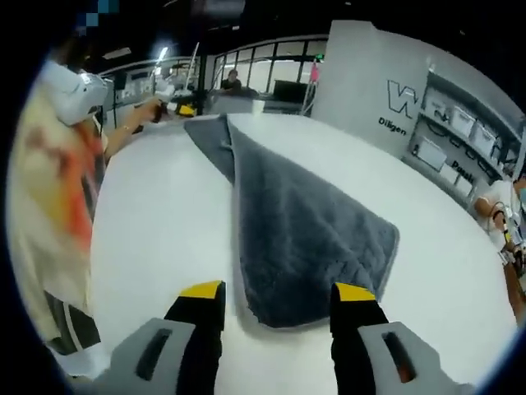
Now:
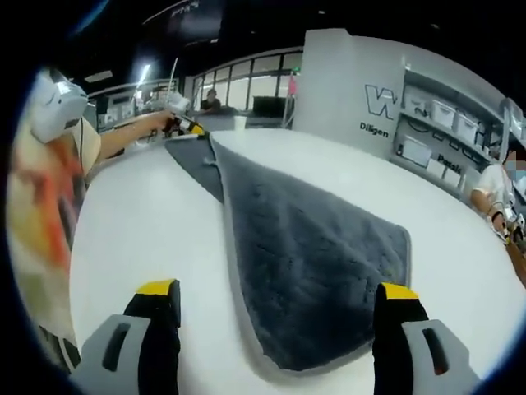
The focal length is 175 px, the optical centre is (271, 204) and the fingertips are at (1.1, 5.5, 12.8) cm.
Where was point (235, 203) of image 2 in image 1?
[244, 185]
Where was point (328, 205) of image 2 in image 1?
[328, 196]
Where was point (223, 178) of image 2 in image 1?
[236, 161]
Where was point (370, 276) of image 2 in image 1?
[347, 262]
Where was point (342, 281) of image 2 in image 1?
[322, 260]
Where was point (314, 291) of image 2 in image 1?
[298, 266]
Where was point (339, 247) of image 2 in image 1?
[327, 233]
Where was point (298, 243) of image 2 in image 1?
[292, 226]
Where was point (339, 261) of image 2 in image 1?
[323, 244]
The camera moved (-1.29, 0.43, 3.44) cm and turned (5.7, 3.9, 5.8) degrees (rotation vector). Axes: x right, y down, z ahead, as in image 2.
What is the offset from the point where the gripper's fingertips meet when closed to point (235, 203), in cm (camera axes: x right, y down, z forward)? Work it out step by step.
In image 1: (244, 185)
Lens distortion: small
Without the rotation = (244, 185) rotated by (-5.7, -3.9, -5.8) degrees = (231, 206)
Shift in x = 231 - 235 = -4 px, too small to triangulate
Depth by eye ~ 24.2 cm
Right of the camera = (x - centre x) * depth / focal length = (235 - 271) * 24.2 / 175 = -5.0 cm
Down from the camera = (y - centre y) * depth / focal length = (203 - 204) * 24.2 / 175 = -0.1 cm
Offset = (right, down, depth) - fingertips = (-5.0, -0.1, 24.2) - (1.1, 5.5, 12.8) = (-6.1, -5.6, 11.4) cm
Is that point where the fingertips would close? no
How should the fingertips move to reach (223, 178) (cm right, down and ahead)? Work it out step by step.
In image 1: (236, 161)
Lens distortion: small
Without the rotation = (236, 161) rotated by (-5.7, -3.9, -5.8) degrees = (221, 183)
Shift in y = 183 - 178 = 5 px, too small to triangulate
Depth by eye ~ 31.3 cm
Right of the camera ~ -9.0 cm
Down from the camera ~ -5.0 cm
Offset = (right, down, depth) - fingertips = (-9.0, -5.0, 31.3) - (1.1, 5.5, 12.8) = (-10.1, -10.5, 18.5) cm
Is that point where the fingertips would close? no
